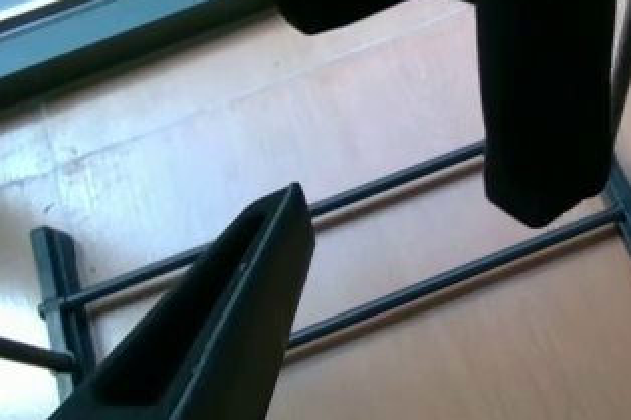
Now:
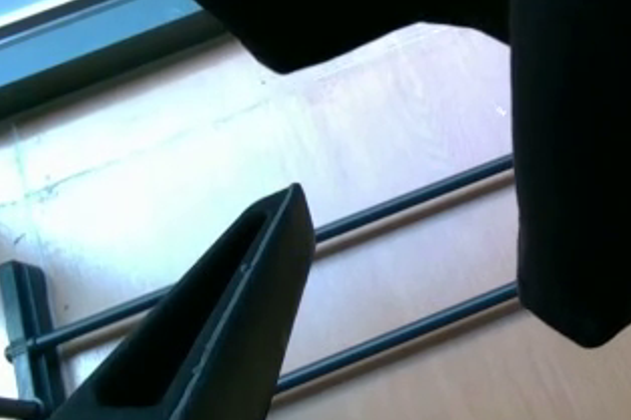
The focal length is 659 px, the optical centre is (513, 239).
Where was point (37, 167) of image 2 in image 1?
[64, 142]
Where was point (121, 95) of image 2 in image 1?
[143, 75]
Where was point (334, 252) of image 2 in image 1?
[343, 220]
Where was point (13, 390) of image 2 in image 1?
[46, 343]
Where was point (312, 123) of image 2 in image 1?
[323, 103]
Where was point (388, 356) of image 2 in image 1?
[393, 316]
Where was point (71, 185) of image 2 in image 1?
[97, 159]
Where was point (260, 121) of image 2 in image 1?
[274, 100]
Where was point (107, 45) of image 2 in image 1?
[131, 28]
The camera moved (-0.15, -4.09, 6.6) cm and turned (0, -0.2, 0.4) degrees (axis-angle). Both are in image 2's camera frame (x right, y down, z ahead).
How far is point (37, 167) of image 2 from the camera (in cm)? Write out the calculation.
Same point in image 1: (64, 142)
Lens distortion: too large to triangulate
Depth by eye ≈ 92.4 cm
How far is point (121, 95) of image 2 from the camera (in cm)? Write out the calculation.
Same point in image 1: (143, 75)
Lens distortion: small
With the camera's turn undone = (143, 75) rotated by (0, 0.2, -0.4) degrees = (145, 78)
Shift in x = 145 - 121 = 24 px
Pixels from centre = 145 - 513 = -368 px
Depth = (focal length * move right - pixels from centre * move ahead) / shift = (659 * (-0.15) - (-368) * 6.6) / 24 = (-98.85 - (-2428.8)) / 24 = 2329.95 / 24 = 97.1 cm
